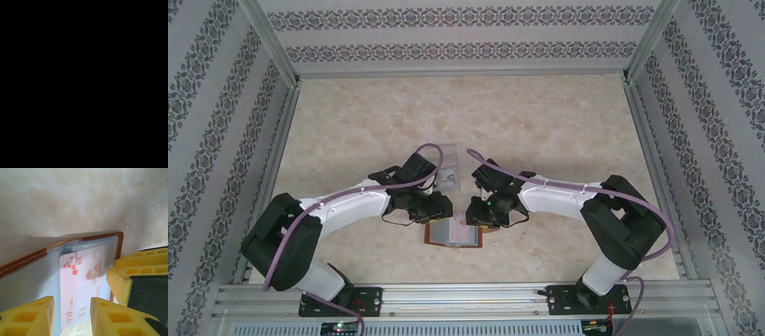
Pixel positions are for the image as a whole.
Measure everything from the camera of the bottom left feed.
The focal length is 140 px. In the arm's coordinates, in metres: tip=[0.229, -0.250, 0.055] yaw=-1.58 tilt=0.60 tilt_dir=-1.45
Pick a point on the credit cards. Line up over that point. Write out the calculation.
Credit cards: pixel (84, 273)
Where the gripper would land: (52, 281)
Gap right in the picture ≈ 0.033 m
Gap up in the picture ≈ -0.002 m
Picture right, in the arm's axes = (cos(yaw), sin(yaw)) = (cos(-1.58), sin(-1.58)) = (-0.009, -1.000)
Picture up, in the arm's axes = (-sin(yaw), cos(yaw)) = (1.000, -0.009)
Move = gap right · picture right + gap up · picture up = 0.033 · (-0.009, -1.000) + (-0.002) · (1.000, -0.009) = (-0.002, -0.033) m
Goal = tip + move = (0.229, -0.250) + (-0.002, -0.033) = (0.227, -0.283) m
Distance to move = √((-0.002)² + (-0.033)²) = 0.033 m
Already lined up (within 0.02 m)? 0.033 ≥ 0.02, so no
